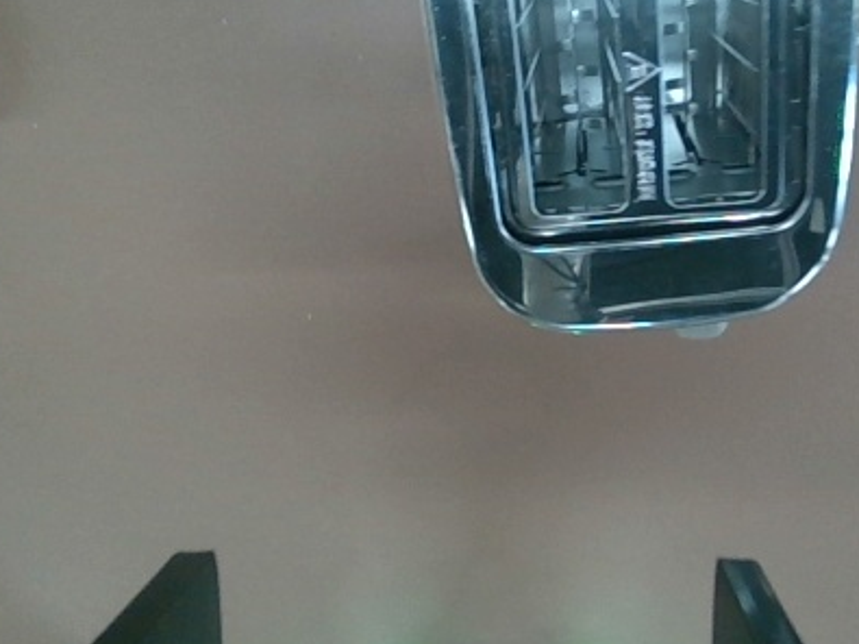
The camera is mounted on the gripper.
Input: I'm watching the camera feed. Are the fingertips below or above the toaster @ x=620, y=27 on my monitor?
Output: Below
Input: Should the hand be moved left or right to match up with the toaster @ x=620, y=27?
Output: Right
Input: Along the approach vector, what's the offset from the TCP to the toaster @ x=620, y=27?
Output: Roughly 15.2 cm
